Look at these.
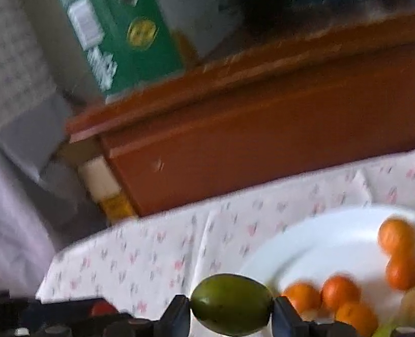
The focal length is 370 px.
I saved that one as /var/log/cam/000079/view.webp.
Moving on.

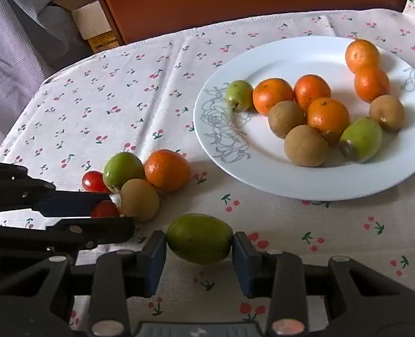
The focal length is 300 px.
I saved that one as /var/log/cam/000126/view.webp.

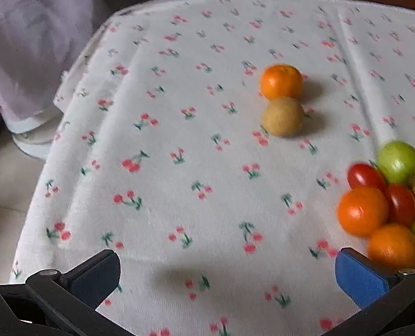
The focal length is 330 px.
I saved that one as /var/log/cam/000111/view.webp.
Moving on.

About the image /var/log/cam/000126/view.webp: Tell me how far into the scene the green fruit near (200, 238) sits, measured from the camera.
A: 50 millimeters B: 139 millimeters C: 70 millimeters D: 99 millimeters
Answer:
B
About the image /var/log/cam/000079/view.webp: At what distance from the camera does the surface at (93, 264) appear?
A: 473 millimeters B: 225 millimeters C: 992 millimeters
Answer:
A
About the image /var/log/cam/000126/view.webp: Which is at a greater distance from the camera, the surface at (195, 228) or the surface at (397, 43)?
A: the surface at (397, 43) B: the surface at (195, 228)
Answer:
A
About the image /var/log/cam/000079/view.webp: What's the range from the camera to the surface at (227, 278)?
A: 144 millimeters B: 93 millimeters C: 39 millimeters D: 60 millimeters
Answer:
A
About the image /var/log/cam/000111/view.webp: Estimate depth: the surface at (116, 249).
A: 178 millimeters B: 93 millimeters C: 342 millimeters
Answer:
A
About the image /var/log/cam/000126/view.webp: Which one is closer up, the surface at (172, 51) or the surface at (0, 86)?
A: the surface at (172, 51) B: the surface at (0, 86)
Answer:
A
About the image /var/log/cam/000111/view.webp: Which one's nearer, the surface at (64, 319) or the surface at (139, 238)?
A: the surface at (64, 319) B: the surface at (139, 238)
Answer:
A
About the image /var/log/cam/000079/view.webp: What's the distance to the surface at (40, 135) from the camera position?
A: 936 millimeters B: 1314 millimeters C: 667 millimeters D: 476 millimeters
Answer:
C
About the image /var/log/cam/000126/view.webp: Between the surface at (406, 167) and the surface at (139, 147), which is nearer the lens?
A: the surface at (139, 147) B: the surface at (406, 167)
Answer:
B
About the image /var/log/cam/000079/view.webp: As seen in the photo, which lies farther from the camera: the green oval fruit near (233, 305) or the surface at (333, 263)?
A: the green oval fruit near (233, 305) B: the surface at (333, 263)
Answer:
B
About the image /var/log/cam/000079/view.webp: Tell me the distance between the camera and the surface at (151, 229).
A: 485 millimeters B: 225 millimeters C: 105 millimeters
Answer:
A
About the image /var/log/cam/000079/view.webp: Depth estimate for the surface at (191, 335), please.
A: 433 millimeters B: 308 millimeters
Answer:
B
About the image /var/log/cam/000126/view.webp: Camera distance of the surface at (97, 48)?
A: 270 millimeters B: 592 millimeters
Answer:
B
